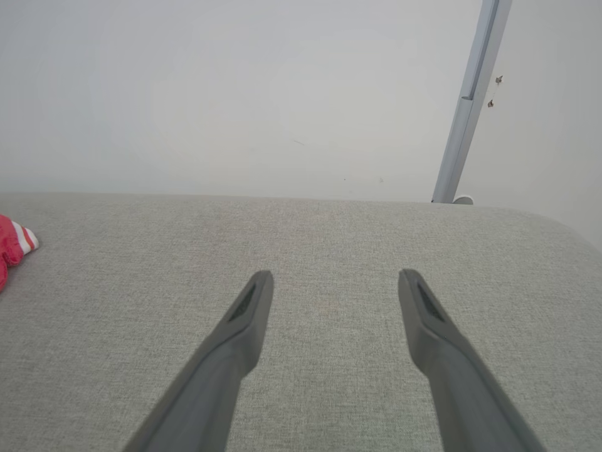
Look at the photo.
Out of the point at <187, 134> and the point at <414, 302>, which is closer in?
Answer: The point at <414, 302>.
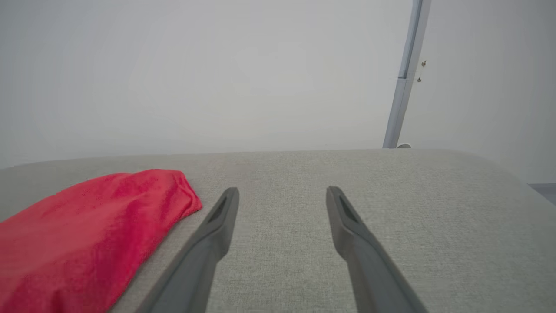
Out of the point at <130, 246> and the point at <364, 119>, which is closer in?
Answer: The point at <130, 246>.
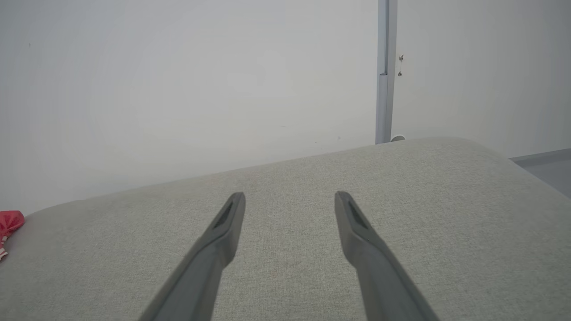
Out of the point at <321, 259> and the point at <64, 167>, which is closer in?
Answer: The point at <321, 259>.
